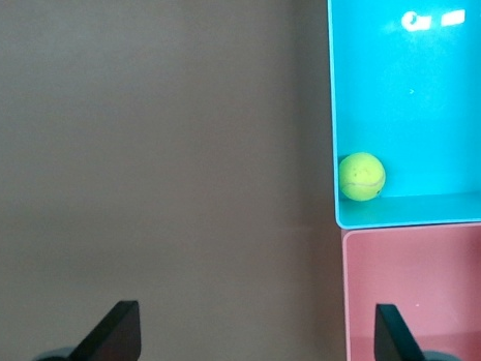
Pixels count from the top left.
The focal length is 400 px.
Sideways adjustment for the tennis ball at column 361, row 170? I need it in millimetres. Reply in plain English.
Probably 112 mm to the right.
How much up or down, in gripper terms, separates the jaws' aim from the tennis ball at column 361, row 170? I need it in millimetres. Reply in plain English.
14 mm up in the tool frame.
Project the fingertip-to-tennis ball at column 361, row 170 vector onto the approach axis: how long is it? I need it in millimetres. Reply in plain English.
About 364 mm.
